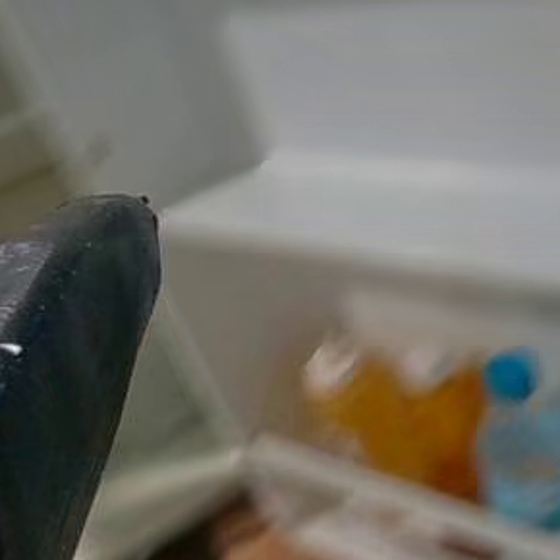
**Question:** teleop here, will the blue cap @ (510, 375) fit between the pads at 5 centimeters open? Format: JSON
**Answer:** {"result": true}

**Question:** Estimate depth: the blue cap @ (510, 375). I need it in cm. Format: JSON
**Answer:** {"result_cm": 48.0}

